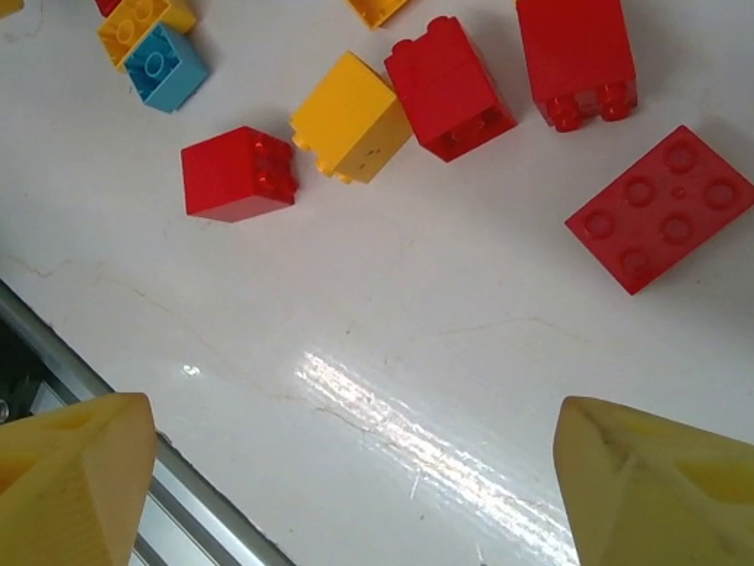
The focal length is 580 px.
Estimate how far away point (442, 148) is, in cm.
22.2
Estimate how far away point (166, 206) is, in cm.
30.7
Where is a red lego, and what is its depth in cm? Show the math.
Position in the image: (681, 193)
Edge pixels: (601, 262), (722, 161)
Size in pixels = sqrt((722 - 601)**2 + (262 - 161)**2) = 158 px
True size ~ 4.7 cm
Depth = focal length * true size / size in pixels = 580 * 4.7 / 158 = 17.3 cm
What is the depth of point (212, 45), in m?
0.30
